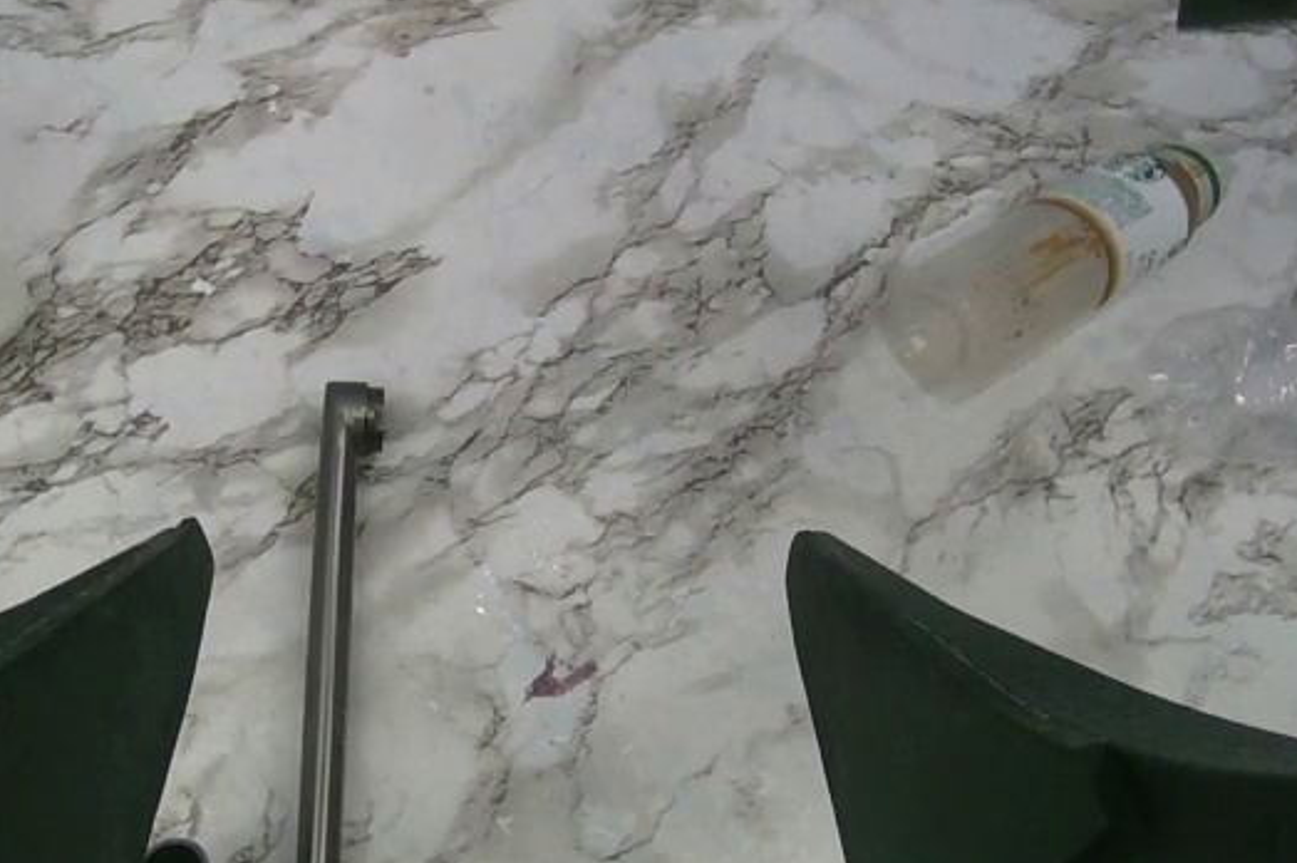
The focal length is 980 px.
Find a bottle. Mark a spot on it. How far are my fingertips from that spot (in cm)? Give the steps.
Where the fingertips would meet: pixel (497, 552), depth ≈ 14.9 cm
Bottle: pixel (970, 306), depth ≈ 37.6 cm
Forward = object depth - fingertip depth = 37.6 - 14.9 = 22.7 cm
Right of the fingertips ≈ 17.4 cm
Down from the fingertips ≈ -6.6 cm
Total distance = √(forward² + right² + down²) = √(22.7² + 17.4² + (-6.6)²) = 29.4 cm
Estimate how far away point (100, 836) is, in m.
0.112
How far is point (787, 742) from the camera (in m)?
0.353
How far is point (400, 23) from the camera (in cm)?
42.7
